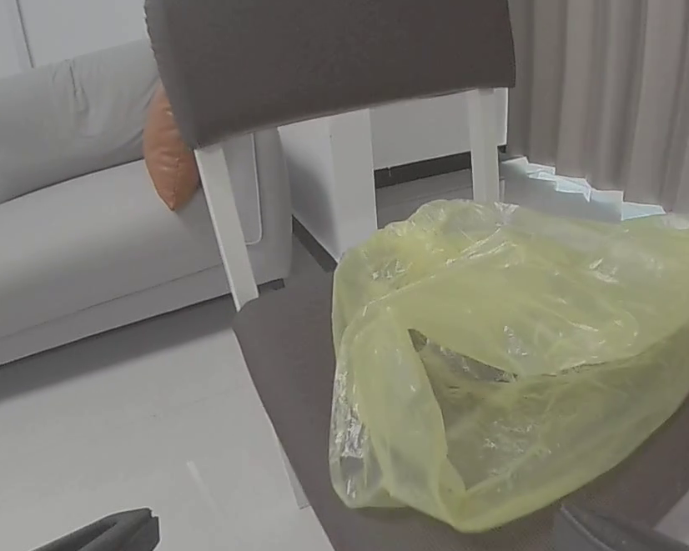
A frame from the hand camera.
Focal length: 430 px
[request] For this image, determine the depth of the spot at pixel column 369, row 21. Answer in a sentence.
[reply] In camera coordinates, the spot at pixel column 369, row 21 has a depth of 388 mm.
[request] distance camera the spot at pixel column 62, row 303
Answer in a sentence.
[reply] The camera sees the spot at pixel column 62, row 303 at a depth of 903 mm.
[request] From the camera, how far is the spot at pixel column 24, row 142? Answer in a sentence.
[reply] Looking through the camera, the spot at pixel column 24, row 142 is about 1110 mm away.
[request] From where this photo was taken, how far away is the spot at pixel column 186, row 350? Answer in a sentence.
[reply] The z-distance from the camera to the spot at pixel column 186, row 350 is 1090 mm.
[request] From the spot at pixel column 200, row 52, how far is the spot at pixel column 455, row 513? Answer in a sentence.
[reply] The spot at pixel column 455, row 513 lies at a distance from the spot at pixel column 200, row 52 of about 390 mm.
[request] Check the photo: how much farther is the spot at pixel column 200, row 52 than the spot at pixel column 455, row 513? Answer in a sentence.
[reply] The extra depth of the spot at pixel column 200, row 52 over the spot at pixel column 455, row 513 is 153 mm.
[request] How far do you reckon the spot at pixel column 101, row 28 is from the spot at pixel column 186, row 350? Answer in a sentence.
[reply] distance from the spot at pixel column 101, row 28 to the spot at pixel column 186, row 350 is roughly 1219 mm
